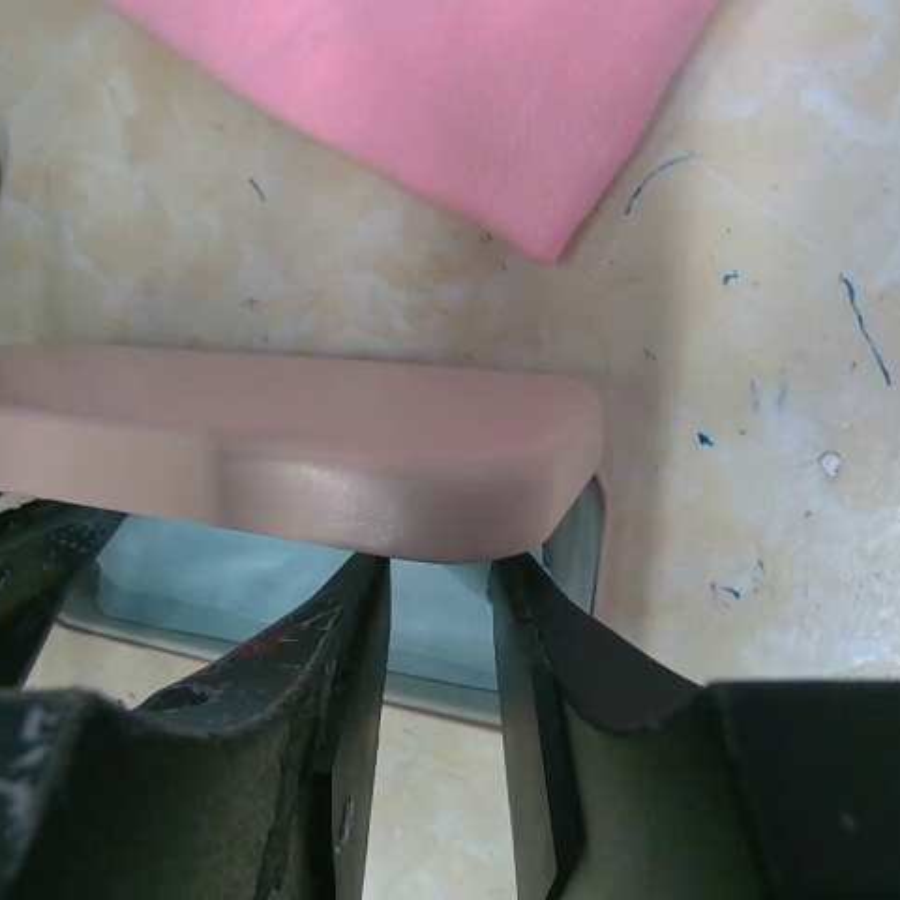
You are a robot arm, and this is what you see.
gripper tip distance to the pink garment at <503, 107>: 94 millimetres.
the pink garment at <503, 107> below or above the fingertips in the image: Above.
